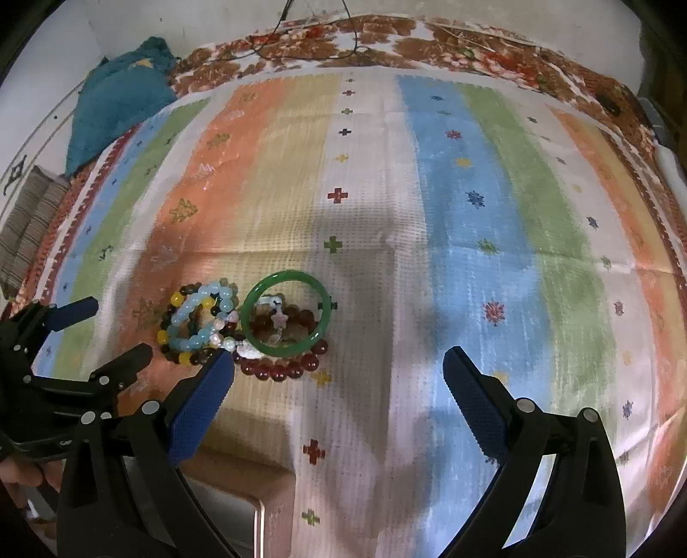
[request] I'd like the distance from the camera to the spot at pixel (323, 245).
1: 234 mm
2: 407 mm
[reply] 1
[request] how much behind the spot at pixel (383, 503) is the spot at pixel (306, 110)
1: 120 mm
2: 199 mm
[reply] 2
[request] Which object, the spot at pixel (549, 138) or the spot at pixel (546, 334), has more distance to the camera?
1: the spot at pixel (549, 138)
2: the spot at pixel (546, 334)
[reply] 1
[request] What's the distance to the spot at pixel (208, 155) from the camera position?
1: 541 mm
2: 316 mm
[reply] 2
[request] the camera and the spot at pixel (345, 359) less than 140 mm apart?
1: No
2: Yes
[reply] 1
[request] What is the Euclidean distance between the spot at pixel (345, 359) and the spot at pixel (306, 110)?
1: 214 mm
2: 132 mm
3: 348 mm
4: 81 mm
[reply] 3
